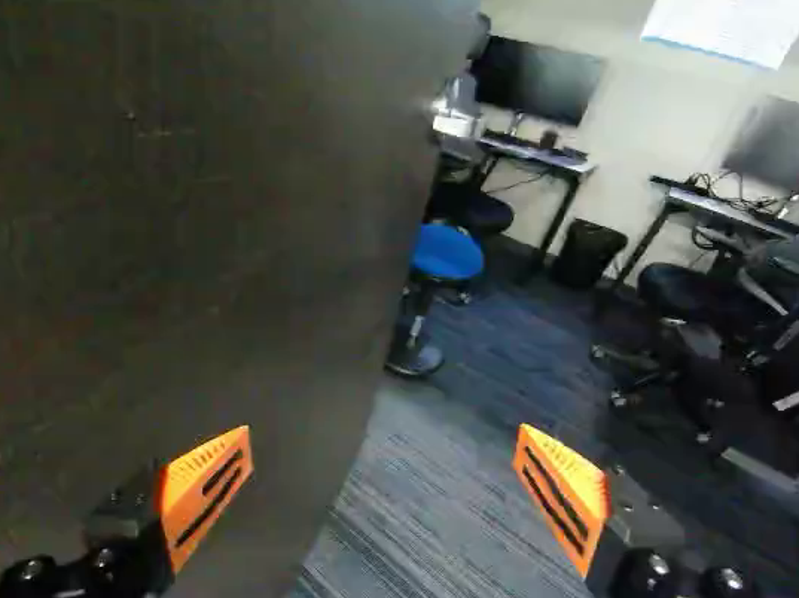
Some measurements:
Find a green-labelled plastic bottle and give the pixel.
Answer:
I can't find the green-labelled plastic bottle in this picture.
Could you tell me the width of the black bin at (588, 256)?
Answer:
The black bin at (588, 256) has a width of 1.1 ft.
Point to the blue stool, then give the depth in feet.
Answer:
(447, 253), 4.1 ft
